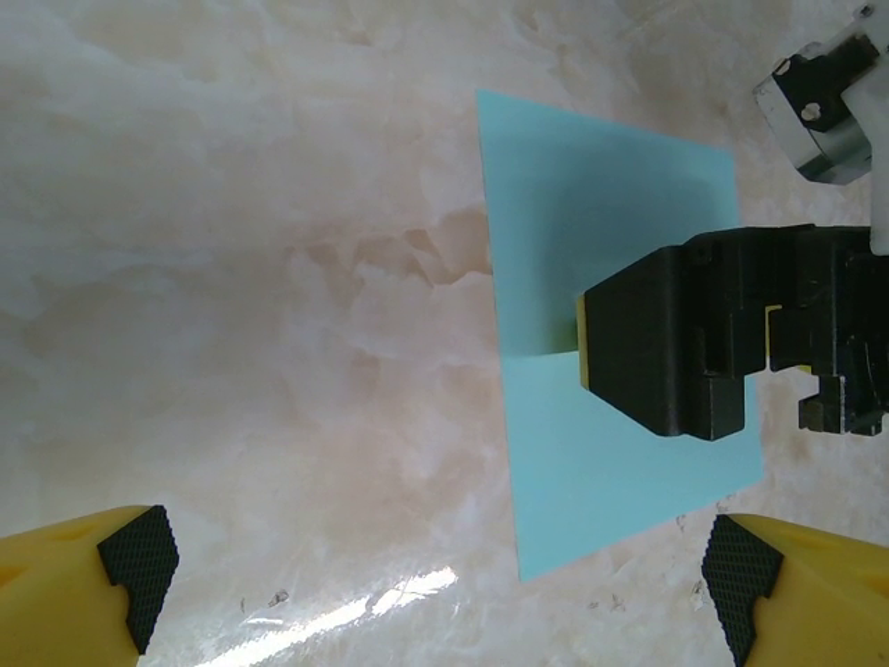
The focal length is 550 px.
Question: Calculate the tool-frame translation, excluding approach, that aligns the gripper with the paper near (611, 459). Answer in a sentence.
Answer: Move the gripper 76 mm to the right and 82 mm down.

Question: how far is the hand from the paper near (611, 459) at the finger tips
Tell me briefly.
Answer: approx 167 mm

